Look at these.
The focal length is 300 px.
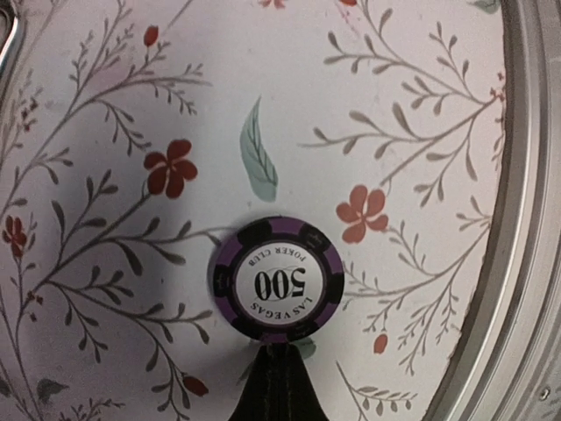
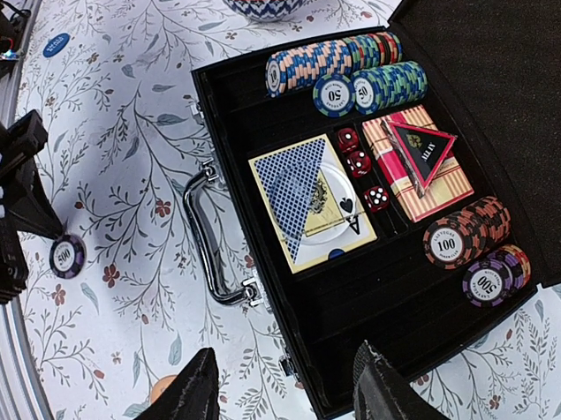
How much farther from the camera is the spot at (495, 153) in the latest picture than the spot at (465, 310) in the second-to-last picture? 107 millimeters
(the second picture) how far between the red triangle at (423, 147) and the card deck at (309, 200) about 100 millimeters
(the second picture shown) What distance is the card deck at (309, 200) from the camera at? about 208 millimeters
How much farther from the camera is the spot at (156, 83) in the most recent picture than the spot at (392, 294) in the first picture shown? 183 millimeters
